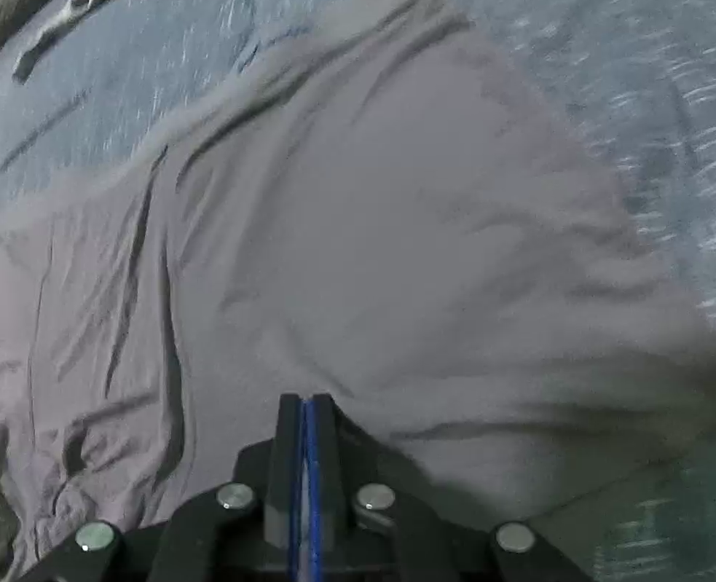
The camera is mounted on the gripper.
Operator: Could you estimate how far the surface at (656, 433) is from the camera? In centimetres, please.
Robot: 9.0 cm
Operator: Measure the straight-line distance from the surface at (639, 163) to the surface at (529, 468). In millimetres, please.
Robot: 96 mm
